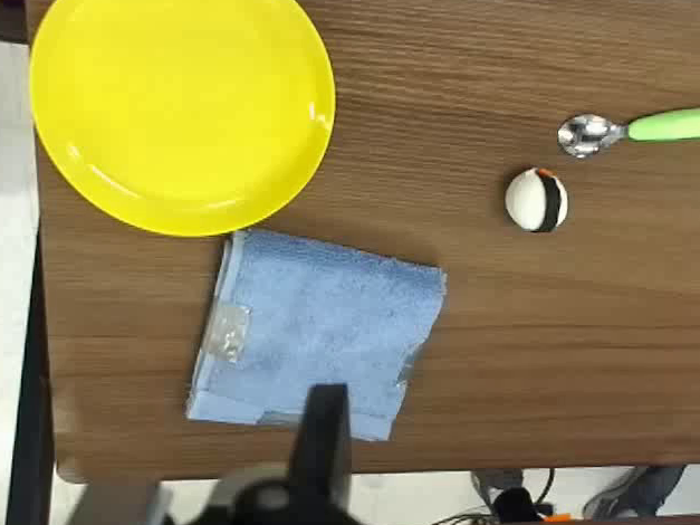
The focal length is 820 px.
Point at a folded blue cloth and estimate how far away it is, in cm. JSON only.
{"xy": [326, 316], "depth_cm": 60.0}
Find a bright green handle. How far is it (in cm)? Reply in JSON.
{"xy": [655, 127], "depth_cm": 58.4}
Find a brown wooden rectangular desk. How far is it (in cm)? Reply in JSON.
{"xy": [655, 293], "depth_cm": 68.8}
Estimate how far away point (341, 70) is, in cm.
52.9
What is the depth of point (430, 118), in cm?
56.2
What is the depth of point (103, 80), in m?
0.495
